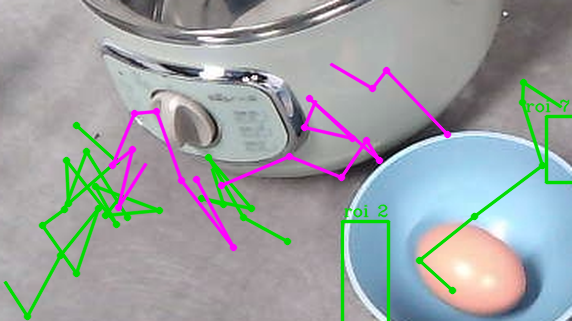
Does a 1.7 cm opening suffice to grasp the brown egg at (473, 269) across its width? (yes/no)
no
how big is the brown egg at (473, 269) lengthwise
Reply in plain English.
5.9 cm end to end.
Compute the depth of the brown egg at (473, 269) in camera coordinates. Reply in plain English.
I'd estimate 35.7 cm.
